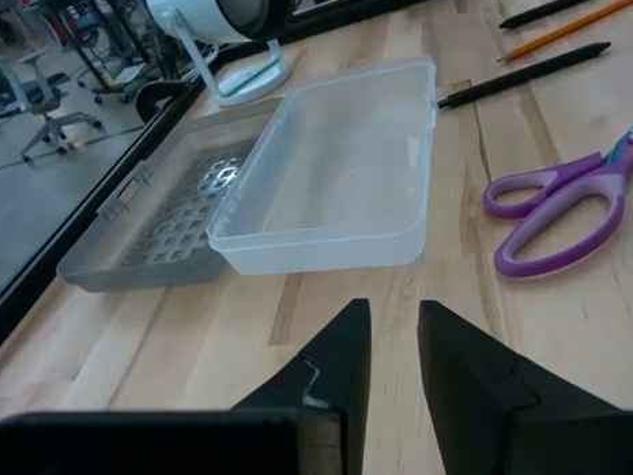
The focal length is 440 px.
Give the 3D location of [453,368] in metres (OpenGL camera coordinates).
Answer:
(0.024, -0.023, -0.075)

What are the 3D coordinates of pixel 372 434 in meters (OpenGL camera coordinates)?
(0.025, -0.086, -0.190)

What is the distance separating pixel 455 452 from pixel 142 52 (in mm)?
4481

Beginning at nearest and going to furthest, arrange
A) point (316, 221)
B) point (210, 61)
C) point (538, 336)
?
point (538, 336) → point (316, 221) → point (210, 61)

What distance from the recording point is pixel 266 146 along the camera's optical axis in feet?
1.16

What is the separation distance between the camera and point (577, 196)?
0.23 meters

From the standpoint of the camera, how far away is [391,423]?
190 mm

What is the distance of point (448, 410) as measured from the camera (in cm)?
7.9

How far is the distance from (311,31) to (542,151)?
0.49m

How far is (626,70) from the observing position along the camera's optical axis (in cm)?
31.3

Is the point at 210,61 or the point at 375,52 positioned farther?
the point at 210,61

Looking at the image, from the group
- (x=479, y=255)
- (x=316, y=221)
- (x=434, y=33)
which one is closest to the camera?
(x=479, y=255)

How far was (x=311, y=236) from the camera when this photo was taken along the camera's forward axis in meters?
0.25

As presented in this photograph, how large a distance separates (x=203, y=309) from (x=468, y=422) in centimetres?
24.6

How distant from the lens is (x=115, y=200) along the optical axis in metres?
0.40

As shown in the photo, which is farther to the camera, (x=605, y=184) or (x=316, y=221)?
(x=316, y=221)

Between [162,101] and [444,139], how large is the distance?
441 millimetres

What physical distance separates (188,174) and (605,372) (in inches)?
15.04

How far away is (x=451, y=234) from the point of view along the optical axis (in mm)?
258

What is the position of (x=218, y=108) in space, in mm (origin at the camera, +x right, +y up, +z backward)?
(-120, 160, -559)

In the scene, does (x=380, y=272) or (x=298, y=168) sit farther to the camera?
(x=298, y=168)

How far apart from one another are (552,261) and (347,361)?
17.5 cm

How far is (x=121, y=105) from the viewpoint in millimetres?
3946
